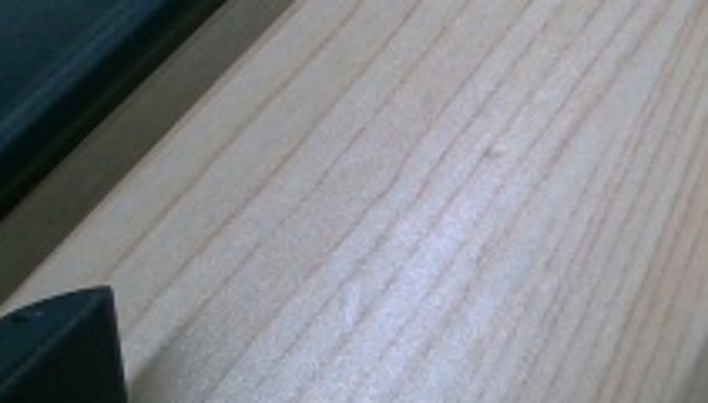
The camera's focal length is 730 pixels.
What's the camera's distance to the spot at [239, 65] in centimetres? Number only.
14
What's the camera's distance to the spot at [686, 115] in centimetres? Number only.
13
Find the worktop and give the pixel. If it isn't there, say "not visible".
[562, 169]
